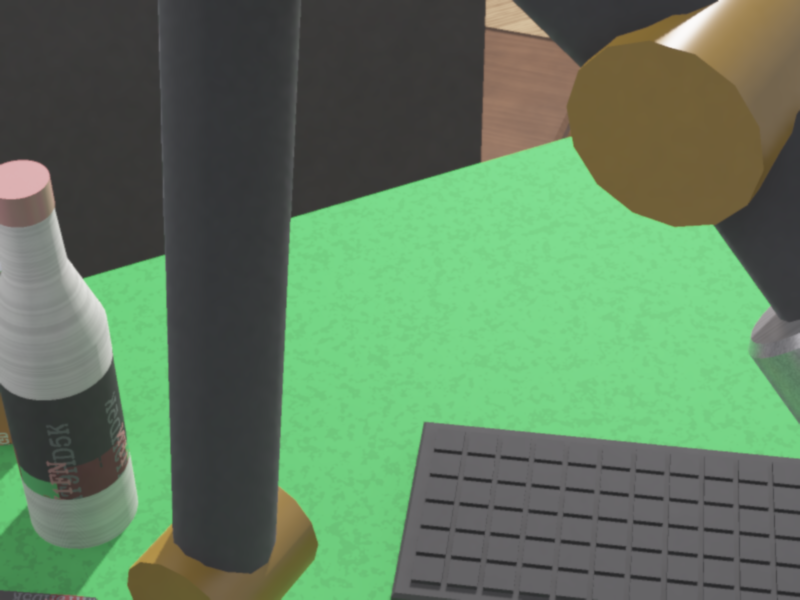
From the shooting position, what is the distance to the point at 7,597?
2.788 ft

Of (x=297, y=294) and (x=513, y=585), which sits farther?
(x=297, y=294)

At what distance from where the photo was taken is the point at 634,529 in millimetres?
874

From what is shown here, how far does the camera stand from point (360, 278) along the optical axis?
1059mm

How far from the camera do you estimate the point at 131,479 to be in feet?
2.930

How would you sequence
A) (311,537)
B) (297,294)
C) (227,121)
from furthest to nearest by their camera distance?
1. (297,294)
2. (311,537)
3. (227,121)

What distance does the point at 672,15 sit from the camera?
44.2 cm

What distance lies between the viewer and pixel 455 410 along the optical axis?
0.967 m

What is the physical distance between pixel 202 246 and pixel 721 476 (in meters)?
0.435

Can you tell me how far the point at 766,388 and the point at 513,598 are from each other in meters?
0.235

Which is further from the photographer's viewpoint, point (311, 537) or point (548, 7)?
point (311, 537)

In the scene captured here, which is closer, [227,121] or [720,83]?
[720,83]

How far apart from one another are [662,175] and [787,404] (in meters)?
0.079

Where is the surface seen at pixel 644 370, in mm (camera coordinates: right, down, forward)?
(150, 43, 992)

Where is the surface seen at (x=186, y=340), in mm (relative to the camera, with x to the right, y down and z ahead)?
(-80, 15, 603)

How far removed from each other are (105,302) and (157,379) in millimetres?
83

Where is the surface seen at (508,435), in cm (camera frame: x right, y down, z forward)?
(6.2, 7.8, 92.8)

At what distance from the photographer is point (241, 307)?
586mm

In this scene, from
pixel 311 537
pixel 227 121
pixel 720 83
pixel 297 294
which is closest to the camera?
pixel 720 83

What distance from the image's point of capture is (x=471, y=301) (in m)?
1.041

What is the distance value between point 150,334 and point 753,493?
0.384 metres

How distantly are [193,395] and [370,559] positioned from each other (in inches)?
11.30

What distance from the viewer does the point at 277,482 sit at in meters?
0.686
